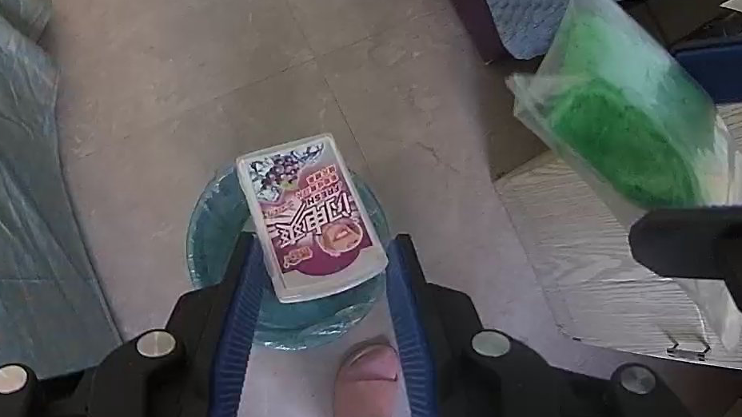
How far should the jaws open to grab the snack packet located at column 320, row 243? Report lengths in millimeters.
Just about 28 millimeters.
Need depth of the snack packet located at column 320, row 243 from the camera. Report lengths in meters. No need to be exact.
The depth is 0.12 meters.
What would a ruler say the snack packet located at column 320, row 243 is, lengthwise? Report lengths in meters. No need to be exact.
Estimated 0.04 meters.
